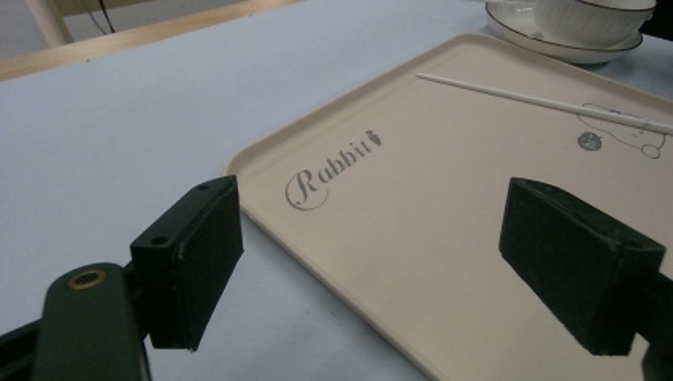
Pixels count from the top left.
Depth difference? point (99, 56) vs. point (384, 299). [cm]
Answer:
19.8
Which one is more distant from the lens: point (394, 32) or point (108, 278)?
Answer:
point (394, 32)
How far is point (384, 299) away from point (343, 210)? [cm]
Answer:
6.6
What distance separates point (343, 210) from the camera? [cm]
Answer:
22.8
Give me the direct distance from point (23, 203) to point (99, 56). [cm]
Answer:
23.9
